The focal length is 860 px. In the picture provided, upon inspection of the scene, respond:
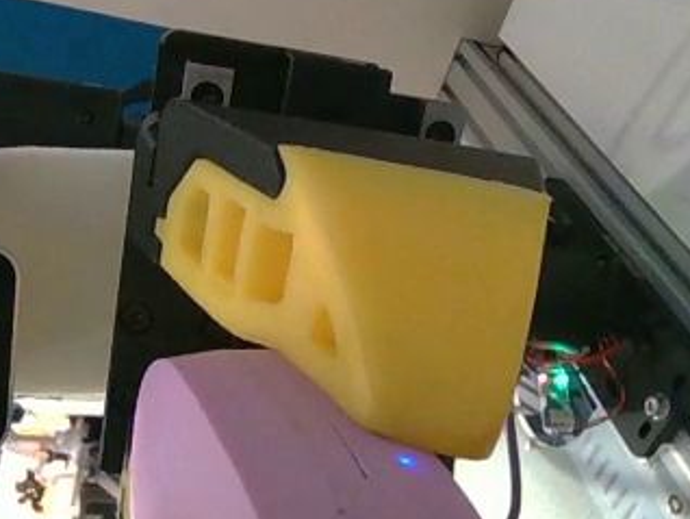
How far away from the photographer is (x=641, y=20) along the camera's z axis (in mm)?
530

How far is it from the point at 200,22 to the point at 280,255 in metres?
0.627

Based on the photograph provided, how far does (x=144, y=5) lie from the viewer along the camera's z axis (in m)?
0.672

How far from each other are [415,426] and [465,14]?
0.695m

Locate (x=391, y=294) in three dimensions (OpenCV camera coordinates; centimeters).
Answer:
(0.5, 0.4, 9.0)

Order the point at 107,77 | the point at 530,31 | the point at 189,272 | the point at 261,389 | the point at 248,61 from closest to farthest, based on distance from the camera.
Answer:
the point at 261,389 < the point at 189,272 < the point at 248,61 < the point at 530,31 < the point at 107,77

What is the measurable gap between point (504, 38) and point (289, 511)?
2.132 ft

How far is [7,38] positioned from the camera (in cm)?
66.4

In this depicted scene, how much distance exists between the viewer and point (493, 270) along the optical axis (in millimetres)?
95

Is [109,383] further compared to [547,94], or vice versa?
[547,94]

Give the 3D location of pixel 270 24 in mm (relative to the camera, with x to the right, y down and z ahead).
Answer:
(-62, -192, 704)

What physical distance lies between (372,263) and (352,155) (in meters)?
0.025

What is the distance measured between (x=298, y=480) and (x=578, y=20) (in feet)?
1.877

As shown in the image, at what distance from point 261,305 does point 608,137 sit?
48.0cm

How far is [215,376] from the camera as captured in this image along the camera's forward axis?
0.089 m

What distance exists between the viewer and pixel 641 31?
1.736ft

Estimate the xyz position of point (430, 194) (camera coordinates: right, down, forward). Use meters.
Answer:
(0.010, -0.007, 0.099)

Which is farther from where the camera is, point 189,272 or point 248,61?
point 248,61

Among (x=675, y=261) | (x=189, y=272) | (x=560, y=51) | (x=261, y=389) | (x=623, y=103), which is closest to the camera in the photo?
(x=261, y=389)

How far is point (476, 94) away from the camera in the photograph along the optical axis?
71.4 cm

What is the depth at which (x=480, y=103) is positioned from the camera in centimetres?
70.5

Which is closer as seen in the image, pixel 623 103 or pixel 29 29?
pixel 623 103

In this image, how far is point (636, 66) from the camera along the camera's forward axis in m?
0.527
